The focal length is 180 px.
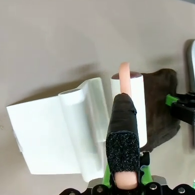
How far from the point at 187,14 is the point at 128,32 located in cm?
26.3

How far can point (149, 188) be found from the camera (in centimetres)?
9.2

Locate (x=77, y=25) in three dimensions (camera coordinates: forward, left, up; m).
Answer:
(0.270, 0.033, 0.113)

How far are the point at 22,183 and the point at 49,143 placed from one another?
88 millimetres

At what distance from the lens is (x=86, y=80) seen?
0.912ft

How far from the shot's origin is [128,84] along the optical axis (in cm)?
16.7

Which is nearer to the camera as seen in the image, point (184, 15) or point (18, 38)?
point (18, 38)

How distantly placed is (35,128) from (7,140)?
50mm

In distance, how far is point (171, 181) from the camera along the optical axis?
0.443 m

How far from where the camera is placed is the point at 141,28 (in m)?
0.346

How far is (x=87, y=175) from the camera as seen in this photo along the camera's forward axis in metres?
0.194

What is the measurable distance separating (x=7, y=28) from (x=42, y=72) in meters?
0.080

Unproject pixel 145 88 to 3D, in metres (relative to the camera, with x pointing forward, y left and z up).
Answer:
(0.347, -0.093, 0.018)

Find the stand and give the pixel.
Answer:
(57, 131)

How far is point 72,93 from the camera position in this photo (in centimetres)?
17.6

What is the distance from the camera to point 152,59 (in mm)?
367

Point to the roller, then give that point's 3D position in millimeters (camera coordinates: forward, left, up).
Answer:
[128, 101], at (141, -24, -3)

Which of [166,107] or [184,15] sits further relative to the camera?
[184,15]

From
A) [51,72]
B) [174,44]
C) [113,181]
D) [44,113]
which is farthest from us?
[174,44]
